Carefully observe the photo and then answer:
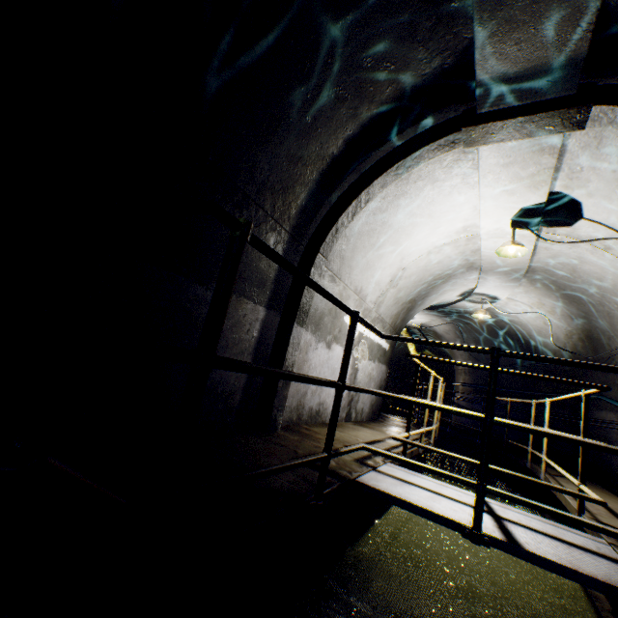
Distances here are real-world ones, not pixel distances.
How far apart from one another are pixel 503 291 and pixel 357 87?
6639mm

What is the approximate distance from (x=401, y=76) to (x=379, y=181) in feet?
3.36

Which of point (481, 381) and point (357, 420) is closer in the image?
point (357, 420)

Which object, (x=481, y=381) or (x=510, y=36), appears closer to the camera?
(x=510, y=36)

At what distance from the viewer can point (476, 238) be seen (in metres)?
5.77

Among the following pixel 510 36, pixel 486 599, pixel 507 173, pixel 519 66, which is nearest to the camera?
pixel 510 36

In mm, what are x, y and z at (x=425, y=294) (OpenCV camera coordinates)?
(2923, -376, 7762)

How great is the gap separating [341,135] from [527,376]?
3.13 m

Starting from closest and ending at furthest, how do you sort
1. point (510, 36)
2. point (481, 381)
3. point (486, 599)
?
point (510, 36) → point (486, 599) → point (481, 381)

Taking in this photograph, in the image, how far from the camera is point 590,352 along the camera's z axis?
6.82 m

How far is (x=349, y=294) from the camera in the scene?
523cm

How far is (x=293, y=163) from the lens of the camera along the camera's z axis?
125 inches

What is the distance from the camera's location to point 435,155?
11.9ft

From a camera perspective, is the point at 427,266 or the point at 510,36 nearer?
the point at 510,36

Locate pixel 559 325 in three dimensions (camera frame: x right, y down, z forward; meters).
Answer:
(6.09, 0.41, 7.51)

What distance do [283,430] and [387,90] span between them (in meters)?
3.89

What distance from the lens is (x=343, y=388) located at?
211 centimetres

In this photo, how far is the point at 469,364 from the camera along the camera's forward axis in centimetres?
337

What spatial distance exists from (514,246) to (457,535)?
4347 mm

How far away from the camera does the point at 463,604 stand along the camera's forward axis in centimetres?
288

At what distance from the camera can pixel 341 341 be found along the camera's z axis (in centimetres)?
534

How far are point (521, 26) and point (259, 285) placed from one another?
3.12 m

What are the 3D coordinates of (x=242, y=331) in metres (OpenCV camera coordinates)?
(-0.70, 0.24, 3.26)
